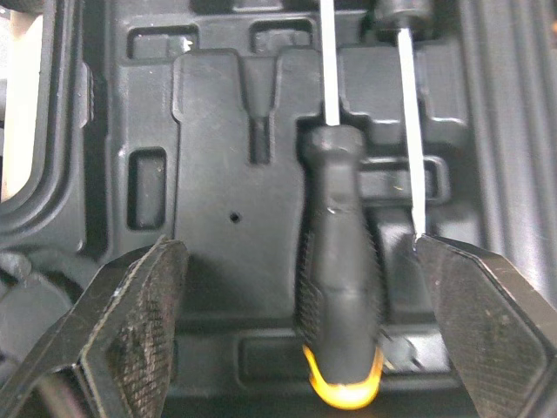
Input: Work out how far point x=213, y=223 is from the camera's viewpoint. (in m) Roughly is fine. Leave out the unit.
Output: 0.11
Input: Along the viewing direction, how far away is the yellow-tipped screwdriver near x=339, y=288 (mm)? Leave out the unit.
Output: 99
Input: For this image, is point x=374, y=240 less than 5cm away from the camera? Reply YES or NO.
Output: NO
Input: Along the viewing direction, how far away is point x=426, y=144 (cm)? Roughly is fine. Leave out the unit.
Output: 12
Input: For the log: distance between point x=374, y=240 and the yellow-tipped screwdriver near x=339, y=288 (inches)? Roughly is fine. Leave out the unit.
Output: 1
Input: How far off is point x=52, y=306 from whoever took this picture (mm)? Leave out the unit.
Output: 109
